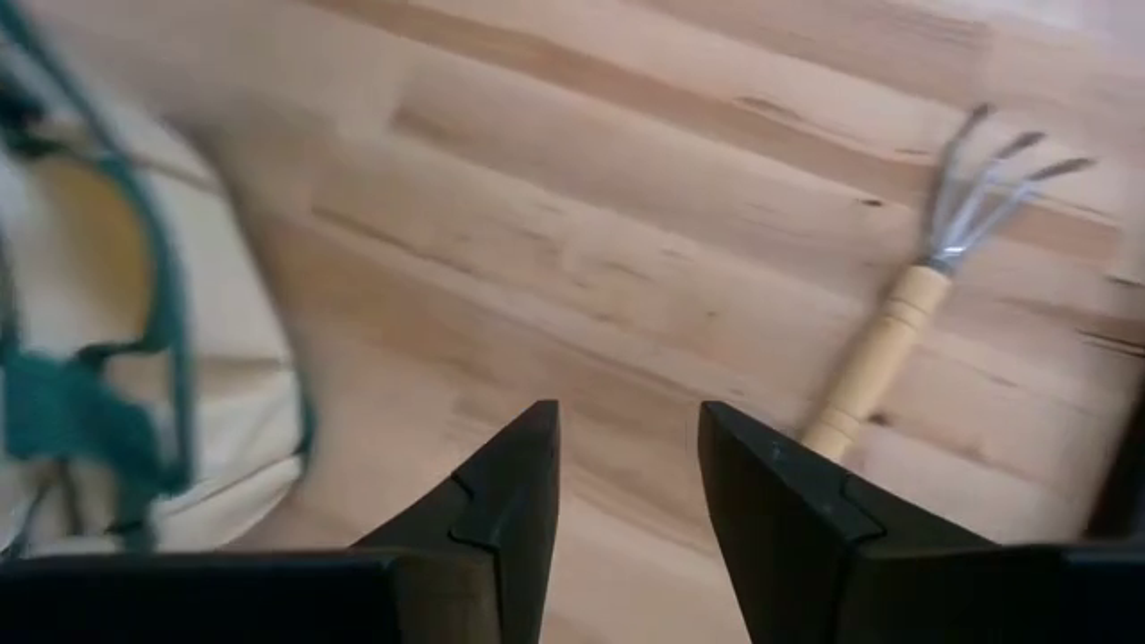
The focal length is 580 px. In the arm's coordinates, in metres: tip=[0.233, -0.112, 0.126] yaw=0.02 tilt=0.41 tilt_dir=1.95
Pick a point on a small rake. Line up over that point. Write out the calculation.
Small rake: at (916, 294)
Where the gripper would land: (658, 373)
Offset right in the image ≈ 0.108 m
Offset up in the image ≈ 0.035 m
Image right, in the arm's axes = (cos(yaw), sin(yaw)) = (cos(0.02), sin(0.02)) = (1.000, 0.020)
Image up, in the arm's axes = (-sin(yaw), cos(yaw)) = (-0.020, 1.000)
Move = offset right * image right + offset up * image up = 0.108 * (1.000, 0.020) + 0.035 * (-0.020, 1.000) = (0.107, 0.037) m
New position = tip + move = (0.233, -0.112) + (0.107, 0.037) = (0.340, -0.075) m
Distance to move = sqrt(0.107^2 + 0.037^2) = 0.113 m
Already lined up (within 0.02 m)? 0.113 >= 0.02, so no
